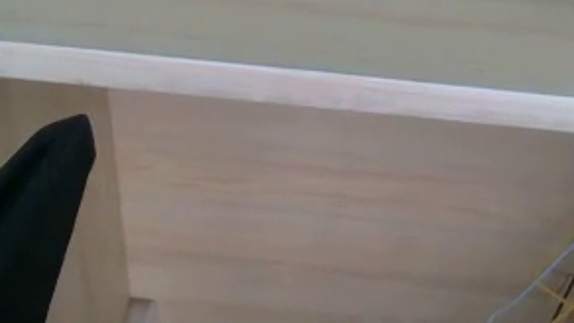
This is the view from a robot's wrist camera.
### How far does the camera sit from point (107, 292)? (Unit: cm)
92.7 centimetres

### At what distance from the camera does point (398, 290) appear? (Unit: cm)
99.4 centimetres

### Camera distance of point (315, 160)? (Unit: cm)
84.7 centimetres

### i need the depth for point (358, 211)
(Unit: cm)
89.9 centimetres

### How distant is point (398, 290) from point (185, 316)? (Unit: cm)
35.4 centimetres

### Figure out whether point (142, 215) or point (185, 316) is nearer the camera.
point (142, 215)

